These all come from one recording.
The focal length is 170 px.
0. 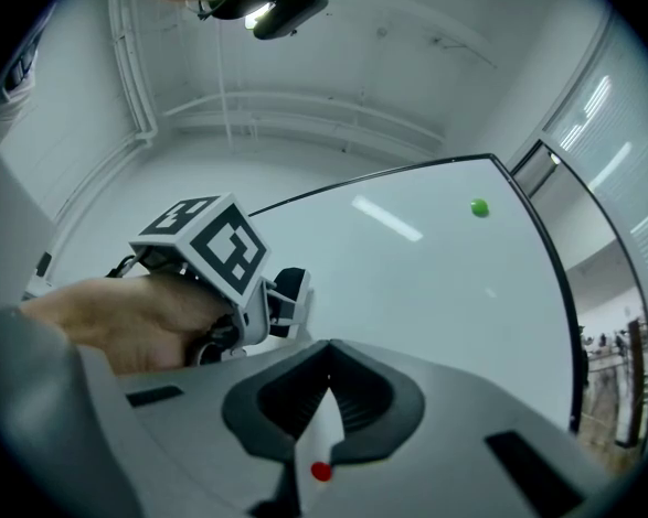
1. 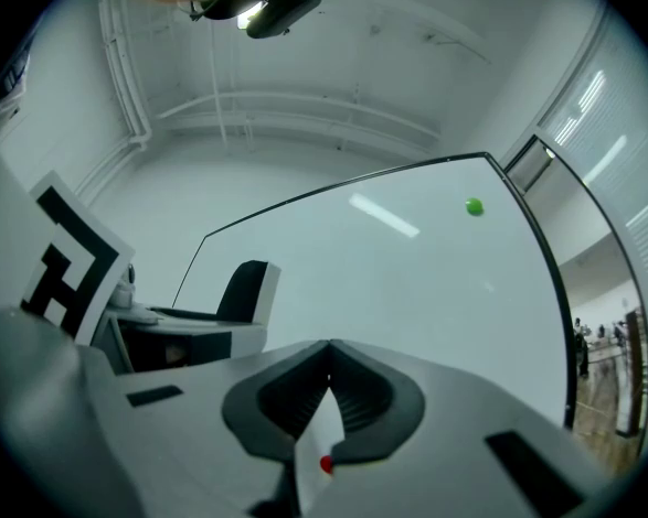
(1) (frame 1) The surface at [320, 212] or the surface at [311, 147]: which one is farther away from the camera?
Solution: surface at [311, 147]
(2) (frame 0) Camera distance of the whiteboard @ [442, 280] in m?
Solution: 0.185
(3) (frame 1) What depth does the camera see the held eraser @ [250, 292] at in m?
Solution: 0.153
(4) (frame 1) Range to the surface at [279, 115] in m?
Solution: 1.390
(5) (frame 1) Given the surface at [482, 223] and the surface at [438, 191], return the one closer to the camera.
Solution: surface at [482, 223]
